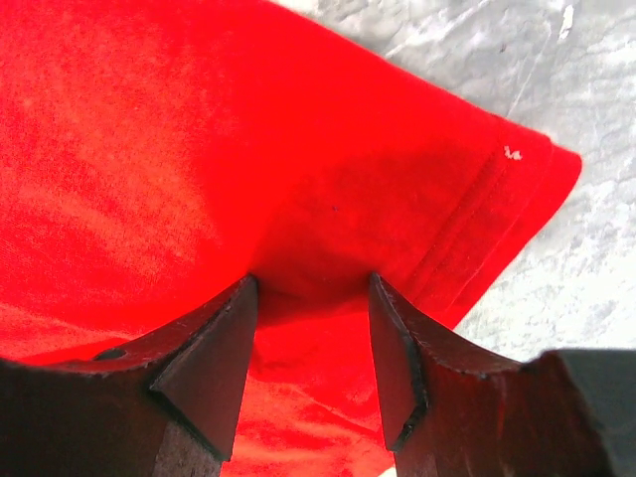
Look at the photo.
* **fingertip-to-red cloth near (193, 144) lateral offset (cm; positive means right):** -3.9
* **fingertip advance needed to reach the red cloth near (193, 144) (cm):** 2.5
